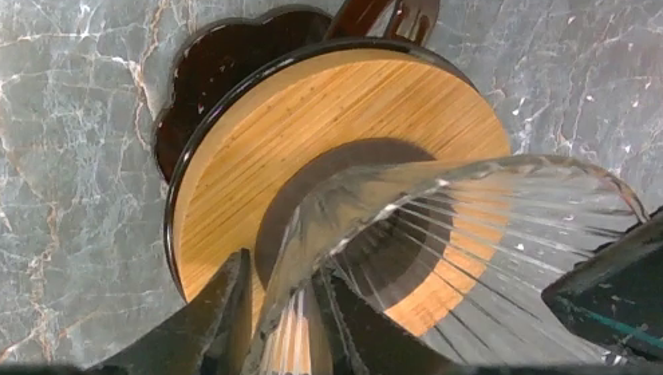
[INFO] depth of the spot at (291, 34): 224 mm.
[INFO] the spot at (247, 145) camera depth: 144 mm.
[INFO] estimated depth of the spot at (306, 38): 226 mm.
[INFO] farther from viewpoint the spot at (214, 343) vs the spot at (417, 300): The spot at (417, 300).
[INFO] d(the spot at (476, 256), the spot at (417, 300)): 23 mm.
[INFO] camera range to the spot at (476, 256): 181 mm.
